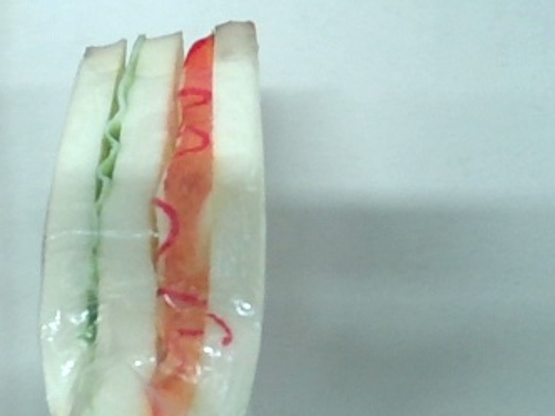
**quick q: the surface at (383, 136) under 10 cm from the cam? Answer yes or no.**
no

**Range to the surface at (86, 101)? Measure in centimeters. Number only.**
16.5

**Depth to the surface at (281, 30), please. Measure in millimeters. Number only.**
254

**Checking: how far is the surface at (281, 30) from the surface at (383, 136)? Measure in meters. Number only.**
0.057

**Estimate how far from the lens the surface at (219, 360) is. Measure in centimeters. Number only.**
13.0

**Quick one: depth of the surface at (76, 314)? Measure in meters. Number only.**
0.135

